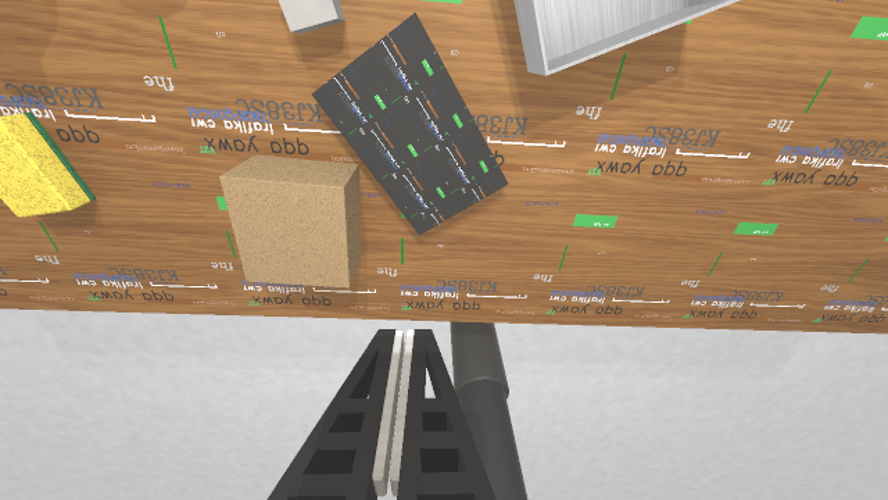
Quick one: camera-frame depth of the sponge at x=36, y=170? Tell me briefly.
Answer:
Depth: 311mm.
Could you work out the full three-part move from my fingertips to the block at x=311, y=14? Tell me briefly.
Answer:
92mm left, 96mm up and 253mm forward in the hand's frame.
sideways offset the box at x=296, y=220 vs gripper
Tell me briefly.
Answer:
125mm left, more or less.
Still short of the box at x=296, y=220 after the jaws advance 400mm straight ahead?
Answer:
Nope.
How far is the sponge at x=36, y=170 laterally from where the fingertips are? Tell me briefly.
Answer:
Something like 375mm left.
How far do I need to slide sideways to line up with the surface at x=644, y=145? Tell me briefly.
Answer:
Approximately 227mm right.
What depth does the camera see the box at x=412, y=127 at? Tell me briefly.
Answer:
Roughly 309mm from the viewpoint.
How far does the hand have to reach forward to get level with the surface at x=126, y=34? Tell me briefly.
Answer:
Around 277mm to go.
